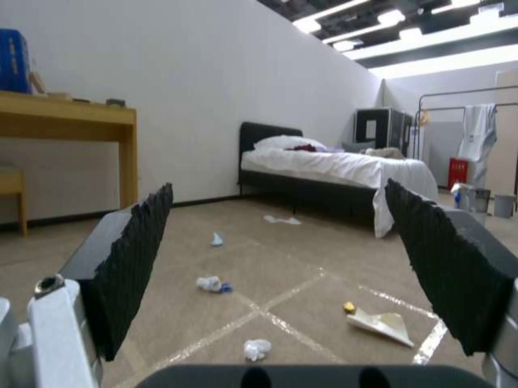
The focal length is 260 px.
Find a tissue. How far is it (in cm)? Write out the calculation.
Pixel: (257, 348)
Edges: (243, 351), (271, 348)
Apparent span = √((271 − 243)² + (351 − 348)²) = 28 px
Real span ≈ 10.6 cm
Depth = focal length × real span / apparent span = 260 × 10.6 / 28 = 98.4 cm
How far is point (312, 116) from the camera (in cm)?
484.4
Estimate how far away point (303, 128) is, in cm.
467.9
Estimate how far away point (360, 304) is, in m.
1.32
